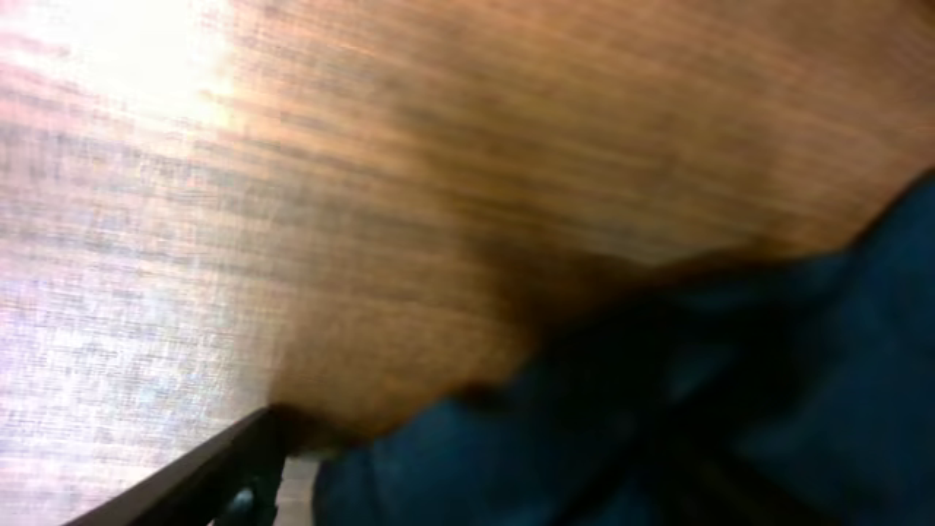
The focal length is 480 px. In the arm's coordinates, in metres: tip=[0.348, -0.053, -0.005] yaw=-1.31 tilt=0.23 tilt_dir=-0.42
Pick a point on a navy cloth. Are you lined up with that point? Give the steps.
Navy cloth: pixel (799, 338)
Where the gripper would land: (459, 415)
Offset right in the picture ≈ 0.079 m
Offset up in the picture ≈ 0.013 m
Picture right, in the arm's axes = (cos(yaw), sin(yaw)) = (cos(-1.31), sin(-1.31)) = (0.258, -0.966)
Picture up, in the arm's axes = (-sin(yaw), cos(yaw)) = (0.966, 0.258)
Move = offset right × picture right + offset up × picture up = 0.079 × (0.258, -0.966) + 0.013 × (0.966, 0.258) = (0.033, -0.073) m
New position = tip + move = (0.348, -0.053) + (0.033, -0.073) = (0.381, -0.126) m
Length of the move = √(0.033² + (-0.073)²) = 0.080 m
Lined up (within 0.02 m)? 0.080 ≥ 0.02, so no
